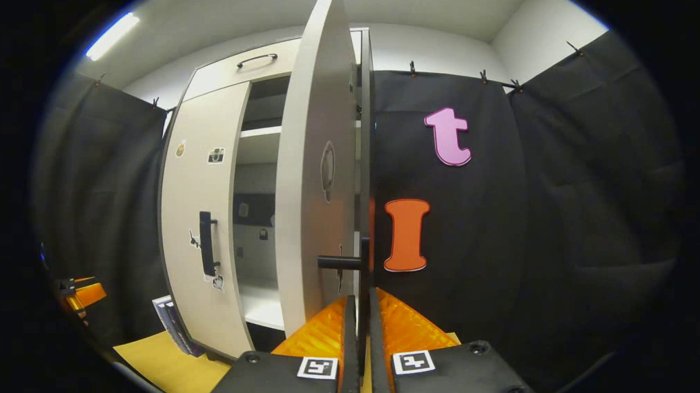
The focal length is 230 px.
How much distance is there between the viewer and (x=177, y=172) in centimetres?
42.3

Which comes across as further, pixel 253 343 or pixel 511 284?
pixel 511 284

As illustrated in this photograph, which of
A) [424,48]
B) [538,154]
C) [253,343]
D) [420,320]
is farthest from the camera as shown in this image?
[424,48]

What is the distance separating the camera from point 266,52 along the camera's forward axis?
1.428ft

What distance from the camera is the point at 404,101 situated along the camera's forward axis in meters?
0.87

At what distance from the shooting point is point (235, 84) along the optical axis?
43.0 cm

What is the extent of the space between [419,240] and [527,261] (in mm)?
493

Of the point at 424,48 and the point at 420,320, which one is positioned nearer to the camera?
the point at 420,320

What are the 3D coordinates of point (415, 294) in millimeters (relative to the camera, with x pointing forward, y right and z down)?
(768, 256, 437)

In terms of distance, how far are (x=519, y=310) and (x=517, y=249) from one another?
0.32 meters

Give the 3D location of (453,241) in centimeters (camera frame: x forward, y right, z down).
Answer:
(75.8, 39.5, 19.4)

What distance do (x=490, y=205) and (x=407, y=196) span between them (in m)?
0.34

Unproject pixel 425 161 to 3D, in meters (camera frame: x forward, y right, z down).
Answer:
(0.812, 0.293, -0.155)

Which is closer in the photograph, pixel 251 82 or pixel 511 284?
pixel 251 82

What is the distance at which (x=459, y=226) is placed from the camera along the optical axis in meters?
0.76

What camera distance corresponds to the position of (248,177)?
767 millimetres

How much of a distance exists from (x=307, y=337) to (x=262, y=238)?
2.445ft

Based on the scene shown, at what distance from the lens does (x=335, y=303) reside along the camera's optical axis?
131 mm

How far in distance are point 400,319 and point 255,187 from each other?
0.78 m

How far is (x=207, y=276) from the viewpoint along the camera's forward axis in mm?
397

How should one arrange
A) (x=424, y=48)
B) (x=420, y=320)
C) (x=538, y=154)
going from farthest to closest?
1. (x=424, y=48)
2. (x=538, y=154)
3. (x=420, y=320)

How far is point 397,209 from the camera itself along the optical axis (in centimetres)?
81.2

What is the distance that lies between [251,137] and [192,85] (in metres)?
0.35
